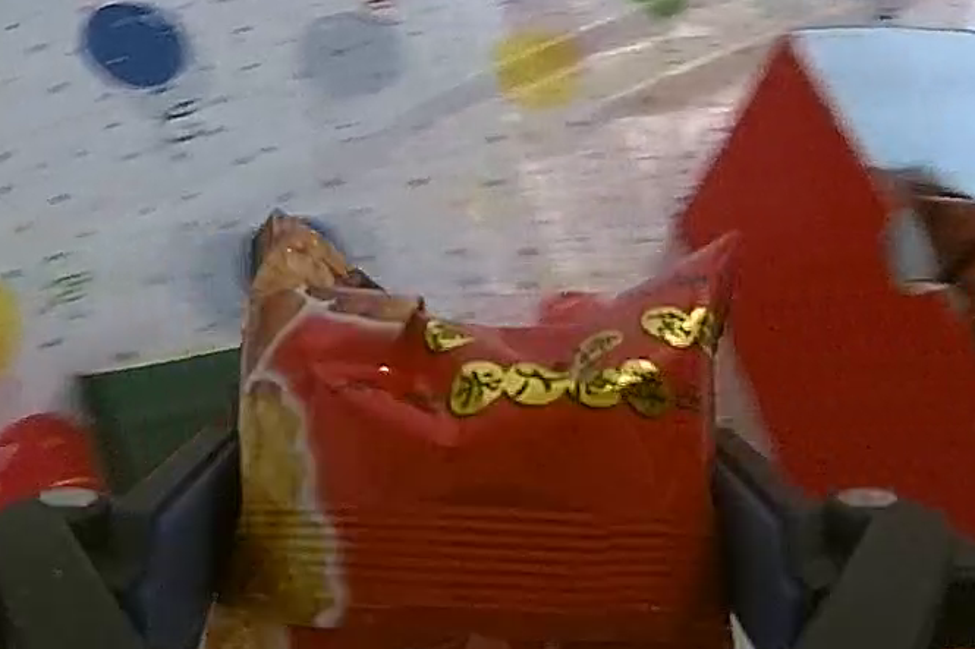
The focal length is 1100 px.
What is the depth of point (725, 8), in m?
0.548
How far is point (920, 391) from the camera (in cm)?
30.7
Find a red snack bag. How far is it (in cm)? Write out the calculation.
Pixel: (478, 542)
Endpoints: (244, 490), (708, 490)
Size in pixels = 708 - 244 = 464 px
Real size: about 5.3 cm
Distance = focal length * real size / size in pixels = 1100 * 5.3 / 464 = 12.6 cm
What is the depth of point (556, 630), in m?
0.114
